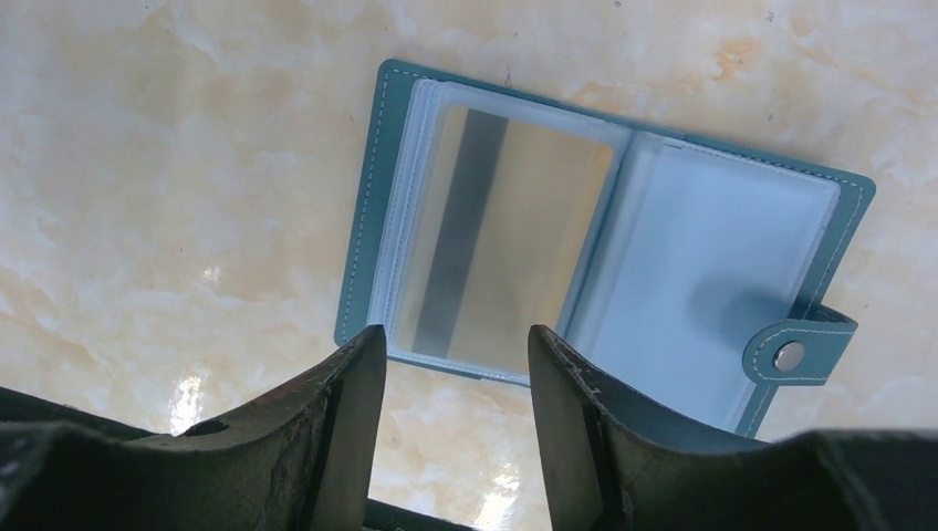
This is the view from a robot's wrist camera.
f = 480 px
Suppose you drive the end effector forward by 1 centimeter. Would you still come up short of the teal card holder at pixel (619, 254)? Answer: Yes.
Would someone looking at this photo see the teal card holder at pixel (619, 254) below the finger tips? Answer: No.
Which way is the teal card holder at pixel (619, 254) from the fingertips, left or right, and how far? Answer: Right: 5.6 centimeters.
